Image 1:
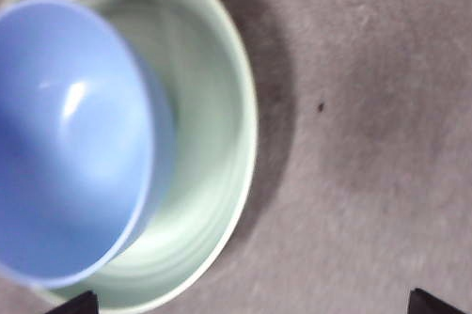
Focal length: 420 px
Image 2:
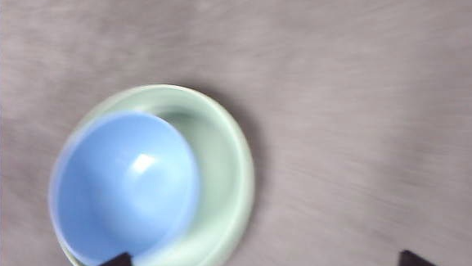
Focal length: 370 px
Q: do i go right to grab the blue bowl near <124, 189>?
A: No
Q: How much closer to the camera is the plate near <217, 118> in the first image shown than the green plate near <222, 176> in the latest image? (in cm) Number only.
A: 11.0
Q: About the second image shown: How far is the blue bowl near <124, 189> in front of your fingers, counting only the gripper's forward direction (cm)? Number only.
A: 22.3
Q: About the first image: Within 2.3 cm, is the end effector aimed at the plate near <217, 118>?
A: No
